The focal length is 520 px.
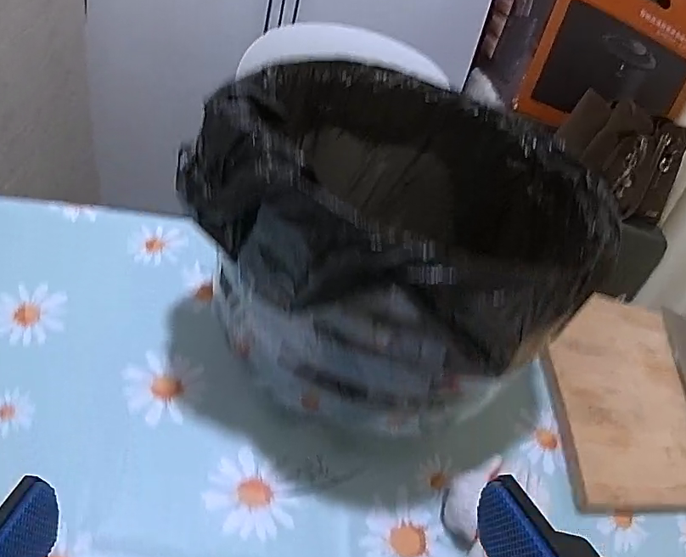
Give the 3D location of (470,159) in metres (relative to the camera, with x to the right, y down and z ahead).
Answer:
(0.105, -0.097, 0.411)

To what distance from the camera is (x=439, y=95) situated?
0.396 metres

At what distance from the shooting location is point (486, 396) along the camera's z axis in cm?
31.3

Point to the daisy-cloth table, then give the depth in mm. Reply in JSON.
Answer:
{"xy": [63, 428], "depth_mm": 297}

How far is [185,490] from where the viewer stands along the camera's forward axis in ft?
0.959

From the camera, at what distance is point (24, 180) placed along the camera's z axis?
65.5cm

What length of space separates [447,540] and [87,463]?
0.791 ft

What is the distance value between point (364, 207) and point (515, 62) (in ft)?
2.815

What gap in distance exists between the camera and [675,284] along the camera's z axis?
1052 mm

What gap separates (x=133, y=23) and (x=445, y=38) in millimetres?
780

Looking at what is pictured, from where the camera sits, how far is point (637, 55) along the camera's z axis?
3.150 feet

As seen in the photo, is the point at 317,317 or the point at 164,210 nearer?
the point at 317,317

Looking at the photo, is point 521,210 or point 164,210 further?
point 164,210

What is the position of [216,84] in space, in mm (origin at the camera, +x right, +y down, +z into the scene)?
(-315, -513, 1275)

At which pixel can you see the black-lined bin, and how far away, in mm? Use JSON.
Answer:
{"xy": [402, 239], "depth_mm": 216}

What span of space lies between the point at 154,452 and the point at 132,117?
124.0 centimetres

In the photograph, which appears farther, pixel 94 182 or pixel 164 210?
pixel 164 210

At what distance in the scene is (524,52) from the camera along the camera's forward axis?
104.7 cm

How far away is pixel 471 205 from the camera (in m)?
0.431
